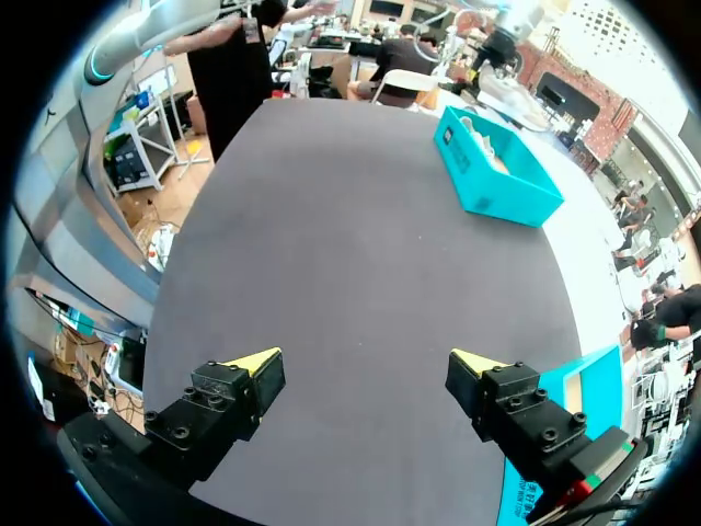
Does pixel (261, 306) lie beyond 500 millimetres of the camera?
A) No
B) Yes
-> A)
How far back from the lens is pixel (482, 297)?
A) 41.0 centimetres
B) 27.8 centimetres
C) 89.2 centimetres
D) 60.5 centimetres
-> A)
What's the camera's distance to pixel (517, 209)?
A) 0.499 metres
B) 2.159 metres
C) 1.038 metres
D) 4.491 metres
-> A)
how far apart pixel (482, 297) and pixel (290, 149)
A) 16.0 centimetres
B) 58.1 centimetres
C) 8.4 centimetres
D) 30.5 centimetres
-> B)
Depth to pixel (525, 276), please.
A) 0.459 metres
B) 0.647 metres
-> A)
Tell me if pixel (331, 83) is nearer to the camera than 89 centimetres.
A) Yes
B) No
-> B)
